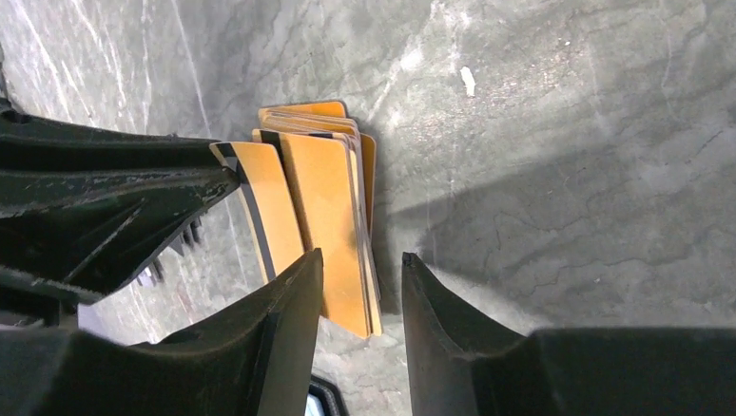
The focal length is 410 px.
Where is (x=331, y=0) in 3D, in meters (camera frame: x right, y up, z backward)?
(-0.012, 0.069, -0.137)

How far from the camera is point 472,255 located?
137 mm

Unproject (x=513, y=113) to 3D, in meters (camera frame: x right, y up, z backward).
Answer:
(0.039, 0.026, -0.110)

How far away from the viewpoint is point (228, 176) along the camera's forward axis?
191 mm

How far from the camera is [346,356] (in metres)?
0.216

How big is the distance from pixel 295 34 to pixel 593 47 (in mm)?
103

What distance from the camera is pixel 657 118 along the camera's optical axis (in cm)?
8.9

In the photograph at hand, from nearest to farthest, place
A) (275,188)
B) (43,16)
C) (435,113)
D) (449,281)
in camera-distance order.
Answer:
(435,113), (449,281), (275,188), (43,16)

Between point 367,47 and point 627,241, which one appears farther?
point 367,47

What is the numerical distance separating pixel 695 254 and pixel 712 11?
2.06 inches

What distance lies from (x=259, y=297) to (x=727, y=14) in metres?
0.113

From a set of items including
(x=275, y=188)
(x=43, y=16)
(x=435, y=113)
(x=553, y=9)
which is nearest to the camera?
(x=553, y=9)

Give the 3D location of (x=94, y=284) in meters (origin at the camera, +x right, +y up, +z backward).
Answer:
(-0.121, -0.034, -0.183)

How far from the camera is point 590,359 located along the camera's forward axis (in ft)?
0.102

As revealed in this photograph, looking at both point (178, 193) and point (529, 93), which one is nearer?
point (529, 93)

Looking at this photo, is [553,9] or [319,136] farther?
[319,136]

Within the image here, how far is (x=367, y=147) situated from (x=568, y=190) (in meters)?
0.069

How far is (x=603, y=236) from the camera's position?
107 mm

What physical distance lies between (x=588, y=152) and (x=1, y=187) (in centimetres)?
18.4

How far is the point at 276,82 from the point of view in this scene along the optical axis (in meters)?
0.171

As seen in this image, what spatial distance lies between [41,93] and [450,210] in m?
0.478

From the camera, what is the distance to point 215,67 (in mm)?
197

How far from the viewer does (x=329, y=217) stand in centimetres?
15.9
